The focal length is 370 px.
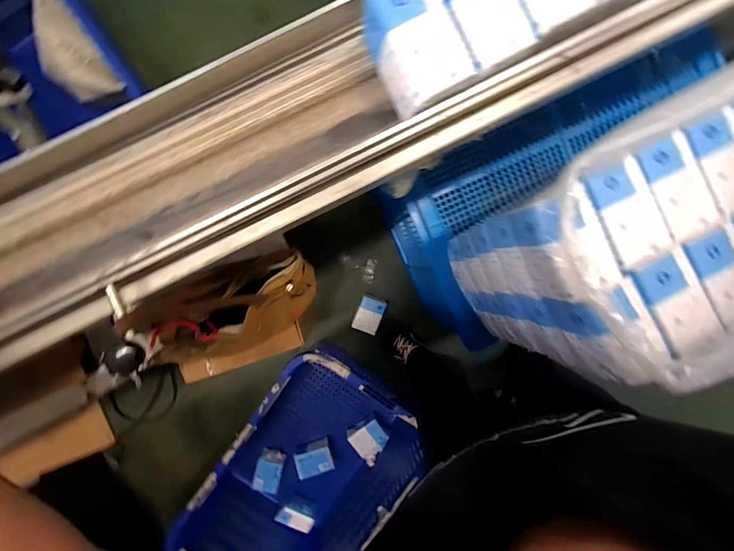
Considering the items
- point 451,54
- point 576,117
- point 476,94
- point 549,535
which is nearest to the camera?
point 549,535

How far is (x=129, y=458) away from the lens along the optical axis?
4.267 feet

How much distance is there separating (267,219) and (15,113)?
29.2 cm

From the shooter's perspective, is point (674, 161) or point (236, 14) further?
point (236, 14)

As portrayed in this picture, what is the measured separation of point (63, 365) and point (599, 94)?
134.8 cm

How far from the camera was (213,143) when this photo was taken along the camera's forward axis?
438 mm

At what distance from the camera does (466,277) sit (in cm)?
77.7

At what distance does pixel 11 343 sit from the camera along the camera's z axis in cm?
45.7

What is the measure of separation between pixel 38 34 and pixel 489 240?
4.518 feet

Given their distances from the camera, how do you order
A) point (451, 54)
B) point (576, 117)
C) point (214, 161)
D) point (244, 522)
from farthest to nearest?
point (244, 522) → point (576, 117) → point (214, 161) → point (451, 54)

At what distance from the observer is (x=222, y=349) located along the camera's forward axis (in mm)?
763

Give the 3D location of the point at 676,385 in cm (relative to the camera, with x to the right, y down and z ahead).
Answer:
(31.5, 11.2, 37.4)

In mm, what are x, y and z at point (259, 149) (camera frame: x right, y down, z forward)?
(-128, -151, 441)

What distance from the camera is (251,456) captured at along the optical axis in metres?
1.284

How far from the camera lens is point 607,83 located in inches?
31.88

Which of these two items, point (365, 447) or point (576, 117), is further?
point (365, 447)

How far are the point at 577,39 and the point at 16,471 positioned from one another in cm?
127.1

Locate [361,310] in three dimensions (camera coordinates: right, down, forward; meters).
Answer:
(-0.017, 0.119, 1.254)

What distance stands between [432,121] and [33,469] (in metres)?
1.123

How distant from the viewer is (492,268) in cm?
60.8

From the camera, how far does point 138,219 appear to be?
440mm

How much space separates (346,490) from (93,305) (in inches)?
43.66

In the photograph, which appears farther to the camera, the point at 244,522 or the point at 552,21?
the point at 244,522
